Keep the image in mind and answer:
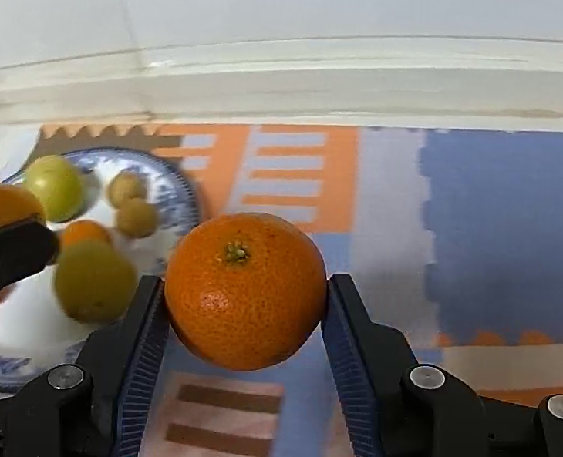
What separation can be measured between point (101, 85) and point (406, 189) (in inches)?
11.16

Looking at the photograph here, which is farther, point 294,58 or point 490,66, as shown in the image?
point 294,58

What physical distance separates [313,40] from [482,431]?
13.34 inches

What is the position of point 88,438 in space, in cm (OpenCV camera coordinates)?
(-3.1, 3.7, 7.0)

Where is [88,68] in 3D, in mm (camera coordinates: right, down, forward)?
(-182, -147, 402)

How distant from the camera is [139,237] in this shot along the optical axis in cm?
30.4

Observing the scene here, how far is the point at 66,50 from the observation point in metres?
0.392

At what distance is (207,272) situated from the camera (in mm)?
110

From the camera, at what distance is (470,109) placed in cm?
35.9

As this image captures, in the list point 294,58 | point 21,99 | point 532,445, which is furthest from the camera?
point 21,99

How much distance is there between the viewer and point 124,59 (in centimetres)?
39.1

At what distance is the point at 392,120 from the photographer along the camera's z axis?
1.192 feet

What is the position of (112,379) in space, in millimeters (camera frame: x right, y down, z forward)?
(-30, 29, 81)

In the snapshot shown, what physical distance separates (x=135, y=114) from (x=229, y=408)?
29.6 centimetres

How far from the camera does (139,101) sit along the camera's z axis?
407mm

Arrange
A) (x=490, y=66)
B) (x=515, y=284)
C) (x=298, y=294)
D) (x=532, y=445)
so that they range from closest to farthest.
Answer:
1. (x=532, y=445)
2. (x=298, y=294)
3. (x=515, y=284)
4. (x=490, y=66)

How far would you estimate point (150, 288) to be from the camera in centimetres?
11.4

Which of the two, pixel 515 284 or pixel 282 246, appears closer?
pixel 282 246

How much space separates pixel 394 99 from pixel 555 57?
0.144 meters

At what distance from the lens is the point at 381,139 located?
0.347 meters

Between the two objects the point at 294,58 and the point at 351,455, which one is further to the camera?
the point at 294,58

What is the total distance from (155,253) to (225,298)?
0.195 metres

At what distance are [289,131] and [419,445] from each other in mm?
312
